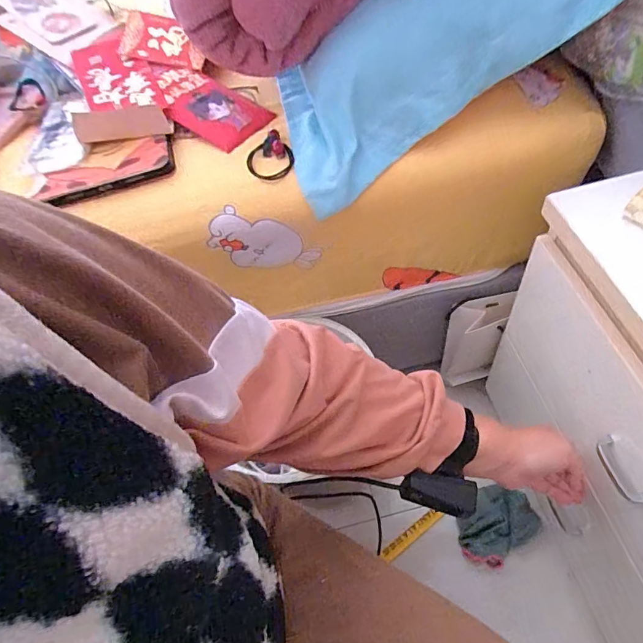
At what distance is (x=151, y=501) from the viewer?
0.16 metres

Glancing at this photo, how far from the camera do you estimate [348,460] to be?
0.37 metres

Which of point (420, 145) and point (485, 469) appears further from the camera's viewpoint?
point (420, 145)

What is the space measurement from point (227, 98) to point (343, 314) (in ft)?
1.06

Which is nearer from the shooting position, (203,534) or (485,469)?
(203,534)

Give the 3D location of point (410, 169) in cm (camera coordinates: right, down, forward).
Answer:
(10.5, -17.0, 50.4)

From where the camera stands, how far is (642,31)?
1.395ft

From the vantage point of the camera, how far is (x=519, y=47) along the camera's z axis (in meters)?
0.45

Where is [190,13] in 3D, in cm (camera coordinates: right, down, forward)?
(-12.8, -31.0, 49.2)

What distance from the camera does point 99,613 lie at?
166 millimetres

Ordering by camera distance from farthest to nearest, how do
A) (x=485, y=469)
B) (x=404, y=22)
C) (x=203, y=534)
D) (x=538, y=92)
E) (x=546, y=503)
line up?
(x=546, y=503), (x=538, y=92), (x=404, y=22), (x=485, y=469), (x=203, y=534)

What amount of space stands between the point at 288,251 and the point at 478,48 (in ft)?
0.99

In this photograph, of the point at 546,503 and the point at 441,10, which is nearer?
the point at 441,10

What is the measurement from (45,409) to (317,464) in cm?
27.0

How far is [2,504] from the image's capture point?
0.14 meters

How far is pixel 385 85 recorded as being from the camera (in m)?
0.49

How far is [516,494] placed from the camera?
0.68m

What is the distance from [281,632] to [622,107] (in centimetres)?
63.7

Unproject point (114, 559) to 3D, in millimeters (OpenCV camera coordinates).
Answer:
(-73, 86, 158)

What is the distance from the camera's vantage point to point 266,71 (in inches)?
21.71

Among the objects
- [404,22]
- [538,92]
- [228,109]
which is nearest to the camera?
[404,22]

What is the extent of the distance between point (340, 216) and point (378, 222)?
0.156 ft

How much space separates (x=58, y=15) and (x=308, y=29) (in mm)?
425
